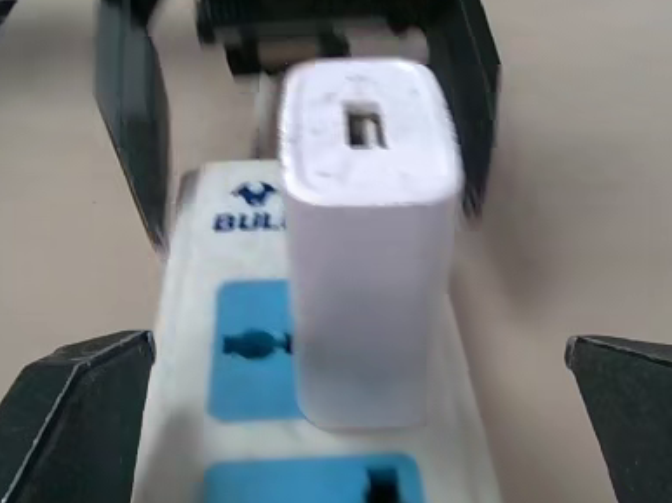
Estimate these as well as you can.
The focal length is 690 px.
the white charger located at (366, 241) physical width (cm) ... 2.2
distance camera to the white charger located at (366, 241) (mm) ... 91
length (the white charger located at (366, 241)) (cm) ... 5.9
